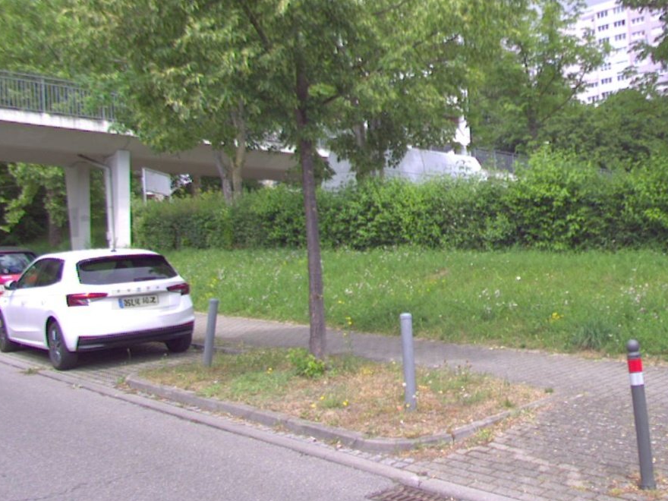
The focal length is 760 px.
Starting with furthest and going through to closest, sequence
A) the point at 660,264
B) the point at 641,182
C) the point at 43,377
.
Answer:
1. the point at 641,182
2. the point at 660,264
3. the point at 43,377

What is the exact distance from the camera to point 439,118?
26.9 feet

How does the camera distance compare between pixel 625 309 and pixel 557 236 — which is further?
pixel 557 236

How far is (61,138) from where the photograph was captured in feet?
90.8

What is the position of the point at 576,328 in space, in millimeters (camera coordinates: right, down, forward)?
(2941, 923, 8879)

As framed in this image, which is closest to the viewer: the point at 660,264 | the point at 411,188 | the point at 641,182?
the point at 660,264

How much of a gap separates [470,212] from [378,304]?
3.36 m

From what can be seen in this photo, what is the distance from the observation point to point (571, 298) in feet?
32.2

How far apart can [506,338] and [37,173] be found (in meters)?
31.8

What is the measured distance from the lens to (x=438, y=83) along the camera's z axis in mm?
7741

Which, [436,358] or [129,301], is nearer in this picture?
[436,358]

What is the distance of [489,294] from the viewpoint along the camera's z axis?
10866 mm

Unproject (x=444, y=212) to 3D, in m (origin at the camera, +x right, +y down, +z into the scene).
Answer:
(2.20, -0.72, 14.88)

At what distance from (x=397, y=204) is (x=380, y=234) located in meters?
0.81

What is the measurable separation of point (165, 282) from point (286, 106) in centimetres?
374

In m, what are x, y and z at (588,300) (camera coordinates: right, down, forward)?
(3.32, 0.64, 9.53)

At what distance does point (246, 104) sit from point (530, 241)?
306 inches

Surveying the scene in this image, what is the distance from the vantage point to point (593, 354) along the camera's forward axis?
8.21 metres

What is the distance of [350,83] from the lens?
7.84 m

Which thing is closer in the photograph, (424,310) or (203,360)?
(203,360)

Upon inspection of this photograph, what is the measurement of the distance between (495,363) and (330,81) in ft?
11.2

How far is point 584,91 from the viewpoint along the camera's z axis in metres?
15.0

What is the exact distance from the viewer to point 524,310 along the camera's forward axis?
32.7 ft
